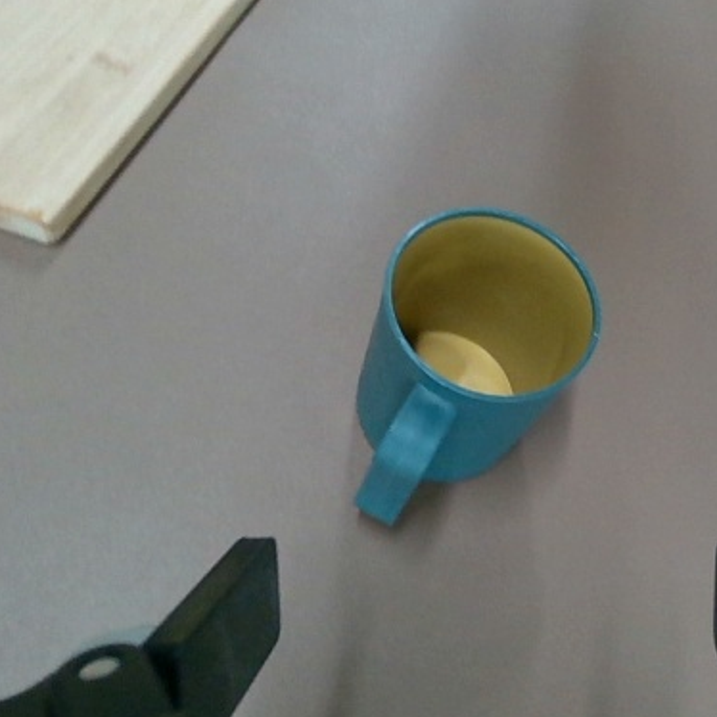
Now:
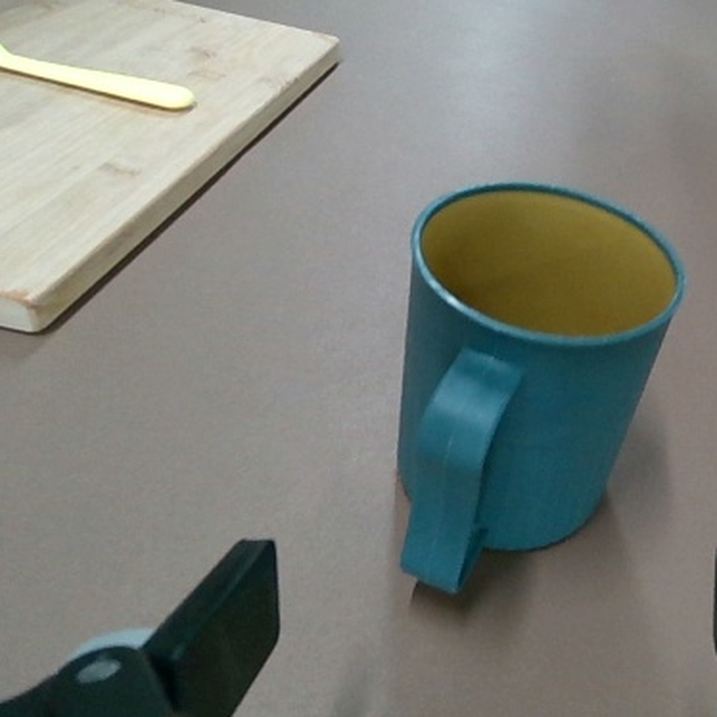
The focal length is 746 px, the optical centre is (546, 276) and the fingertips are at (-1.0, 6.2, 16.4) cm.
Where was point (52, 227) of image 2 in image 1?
[56, 134]
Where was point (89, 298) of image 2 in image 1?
[95, 204]
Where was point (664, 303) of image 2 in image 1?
[580, 352]
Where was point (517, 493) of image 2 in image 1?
[447, 459]
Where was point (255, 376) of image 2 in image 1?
[244, 301]
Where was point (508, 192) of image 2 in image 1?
[474, 217]
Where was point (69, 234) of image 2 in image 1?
[73, 145]
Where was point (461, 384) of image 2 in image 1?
[412, 416]
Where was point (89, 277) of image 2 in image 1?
[94, 187]
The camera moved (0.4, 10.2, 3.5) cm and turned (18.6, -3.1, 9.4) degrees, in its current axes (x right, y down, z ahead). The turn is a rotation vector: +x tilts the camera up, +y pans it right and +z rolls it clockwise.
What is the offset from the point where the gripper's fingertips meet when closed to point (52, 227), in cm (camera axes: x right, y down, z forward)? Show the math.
Same point in image 1: (56, 134)
Lens distortion: small
Corrected for the turn = (56, 134) rotated by (-18.6, 3.1, -9.4) degrees = (112, 455)
Parallax in y = 455 - 227 = 228 px
Pixels from centre = 455 - 276 = 179 px
Depth = (focal length * move down - pixels from centre * move ahead) / parallax = (746 * 10.2 - 179 * 3.5) / 228 = (7609.2 - 626.5) / 228 = 6982.7 / 228 = 30.6 cm
Right of the camera ~ -20.5 cm
Down from the camera ~ -2.0 cm
From the fingertips = (right, down, depth) - fingertips = (-20.5, -2.0, 30.6) - (-1.0, 6.2, 16.4) = (-19.5, -8.2, 14.2) cm
Between the fingers? no
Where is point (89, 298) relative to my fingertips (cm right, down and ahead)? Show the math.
Same point in image 1: (95, 204)
Lens distortion: small
Corrected for the turn = (95, 204) rotated by (-18.6, 3.1, -9.4) degrees = (147, 520)
Parallax in y = 520 - 298 = 222 px
Pixels from centre = 520 - 276 = 244 px
Depth = (focal length * move down - pixels from centre * move ahead) / parallax = (746 * 10.2 - 244 * 3.5) / 222 = (7609.2 - 854) / 222 = 6755.2 / 222 = 30.4 cm
Right of the camera ~ -18.8 cm
Down from the camera ~ 0.9 cm
From the fingertips = (right, down, depth) - fingertips = (-18.8, 0.9, 30.4) - (-1.0, 6.2, 16.4) = (-17.8, -5.3, 14.0) cm
Between the fingers? no
